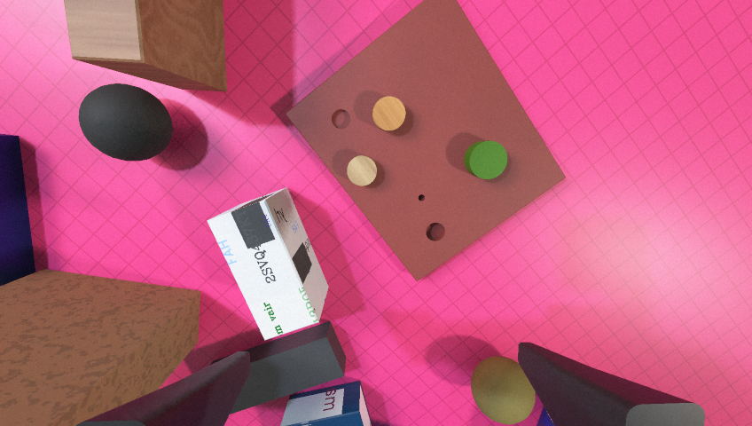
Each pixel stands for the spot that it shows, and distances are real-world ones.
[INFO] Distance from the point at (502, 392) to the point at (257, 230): 17.3cm
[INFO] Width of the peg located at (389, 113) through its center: 1.8cm
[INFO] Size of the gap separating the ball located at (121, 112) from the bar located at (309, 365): 13.7cm
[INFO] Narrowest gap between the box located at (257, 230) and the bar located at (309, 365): 2.4cm
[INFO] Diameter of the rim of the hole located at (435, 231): 1.2cm
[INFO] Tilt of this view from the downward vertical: 13 degrees
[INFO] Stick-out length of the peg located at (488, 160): 1.1cm
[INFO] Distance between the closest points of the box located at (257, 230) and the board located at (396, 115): 2.9cm
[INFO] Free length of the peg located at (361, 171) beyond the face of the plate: 0.9cm
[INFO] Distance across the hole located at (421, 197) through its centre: 0.4cm
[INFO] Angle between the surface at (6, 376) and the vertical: 0 degrees
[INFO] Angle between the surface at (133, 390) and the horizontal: 90 degrees
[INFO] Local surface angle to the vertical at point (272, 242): 90 degrees
